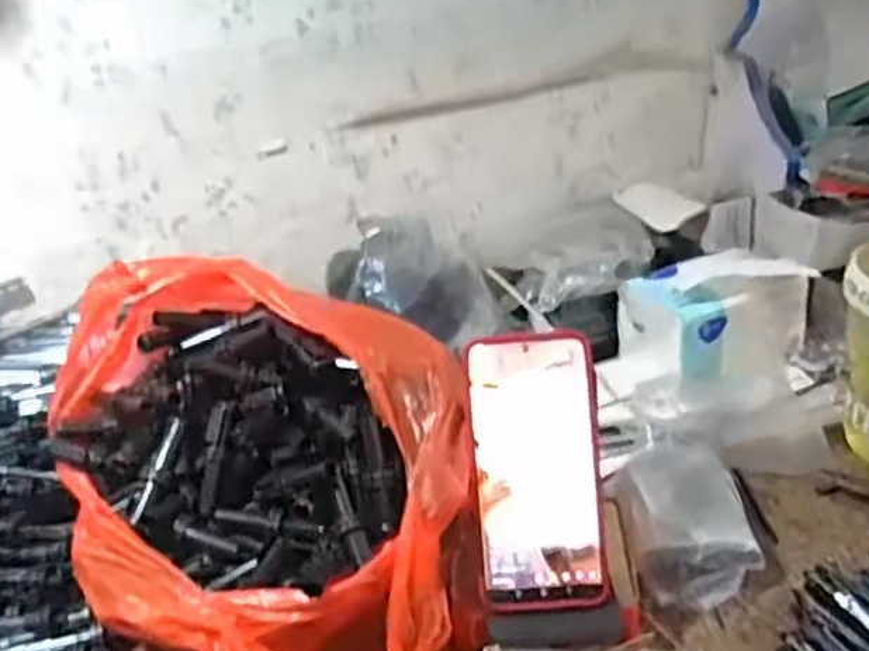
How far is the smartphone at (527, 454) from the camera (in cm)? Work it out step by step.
Edge pixels: (527, 334), (550, 609)
Actual size across the line of sight ~ 16.7 cm
Apparent size = sqrt((550 - 527)**2 + (609 - 334)**2) = 276 px
Focal length ~ 860 px
Distance from the camera = focal length * actual size / apparent size = 860 * 16.7 / 276 = 52.0 cm
